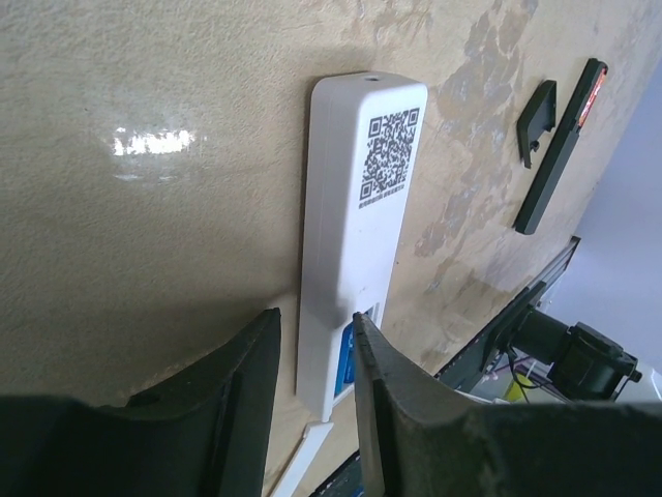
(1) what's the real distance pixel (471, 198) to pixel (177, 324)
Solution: 19.9cm
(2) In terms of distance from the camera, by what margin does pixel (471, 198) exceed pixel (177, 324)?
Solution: 13.6cm
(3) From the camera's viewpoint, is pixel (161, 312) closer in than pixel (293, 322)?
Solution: Yes
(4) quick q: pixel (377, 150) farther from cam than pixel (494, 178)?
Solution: No
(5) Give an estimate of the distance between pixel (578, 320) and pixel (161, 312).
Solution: 88.4cm
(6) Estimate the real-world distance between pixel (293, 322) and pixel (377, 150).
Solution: 8.1cm
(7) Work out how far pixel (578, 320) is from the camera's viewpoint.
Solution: 80.6cm
